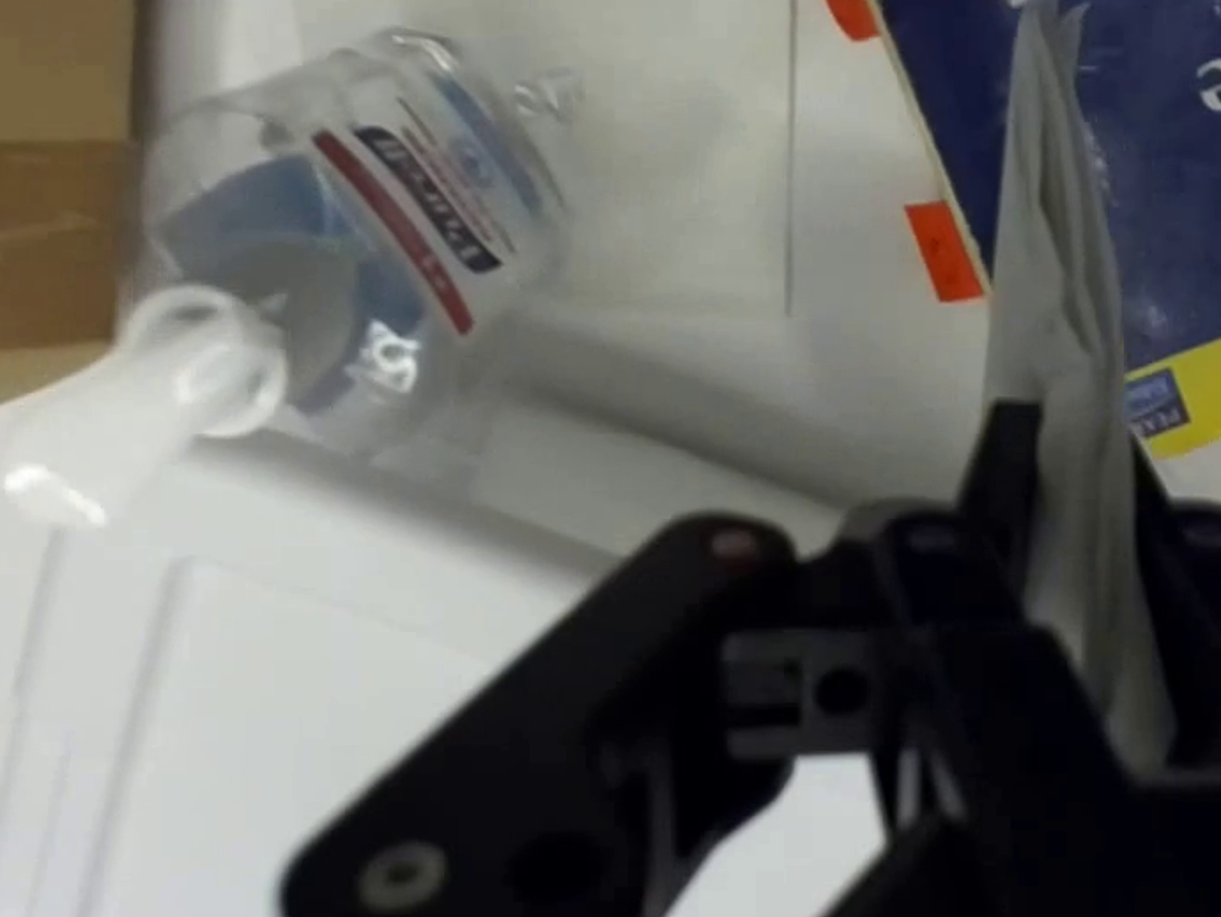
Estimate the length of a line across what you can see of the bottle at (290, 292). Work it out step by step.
Actual size ~ 6.5 cm
Edge pixels: (145, 227), (472, 375)
Size in the image = sqrt((472 - 145)**2 + (375 - 227)**2) = 359 px
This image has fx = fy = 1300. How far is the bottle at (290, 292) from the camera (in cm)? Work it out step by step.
Depth = focal length * actual size / size in the image = 1300 * 6.5 / 359 = 23.5 cm
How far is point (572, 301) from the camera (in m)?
0.348
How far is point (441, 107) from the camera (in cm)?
29.7
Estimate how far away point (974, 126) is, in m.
0.282
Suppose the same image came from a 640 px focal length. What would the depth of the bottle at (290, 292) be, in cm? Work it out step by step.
Depth = focal length * actual size / size in the image = 640 * 6.5 / 359 = 11.6 cm
